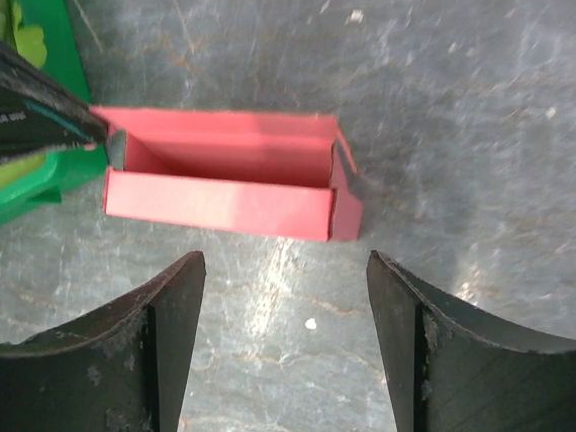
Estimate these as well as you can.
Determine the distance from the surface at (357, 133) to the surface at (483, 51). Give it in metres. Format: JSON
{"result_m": 0.086}
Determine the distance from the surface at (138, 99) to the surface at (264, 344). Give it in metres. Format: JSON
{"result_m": 0.211}
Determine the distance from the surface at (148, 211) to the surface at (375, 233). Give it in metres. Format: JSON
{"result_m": 0.136}
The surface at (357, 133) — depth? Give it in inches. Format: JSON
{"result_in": 10.0}
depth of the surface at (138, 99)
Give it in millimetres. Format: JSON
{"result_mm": 311}
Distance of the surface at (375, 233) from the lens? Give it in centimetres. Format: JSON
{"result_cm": 24.9}
